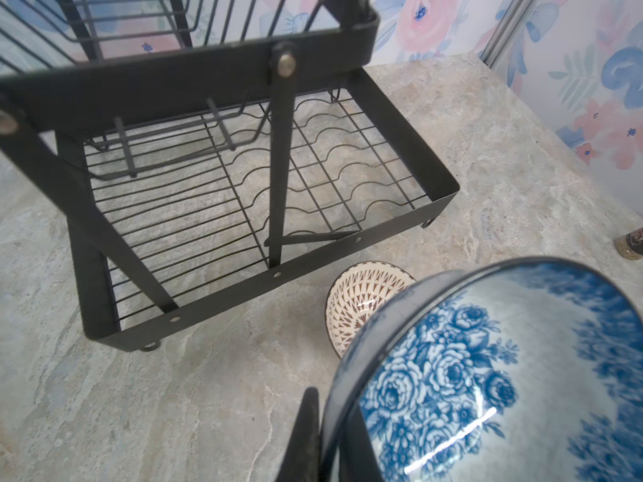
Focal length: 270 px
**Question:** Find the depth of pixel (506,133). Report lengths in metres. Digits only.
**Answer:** 0.530

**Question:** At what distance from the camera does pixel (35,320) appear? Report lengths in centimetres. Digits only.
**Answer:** 27.3

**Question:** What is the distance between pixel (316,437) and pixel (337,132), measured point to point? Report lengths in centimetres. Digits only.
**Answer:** 43.1

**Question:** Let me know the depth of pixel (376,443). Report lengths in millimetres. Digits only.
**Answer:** 110

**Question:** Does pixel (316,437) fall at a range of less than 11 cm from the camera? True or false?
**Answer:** True

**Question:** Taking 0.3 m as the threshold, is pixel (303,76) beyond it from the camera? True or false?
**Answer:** False

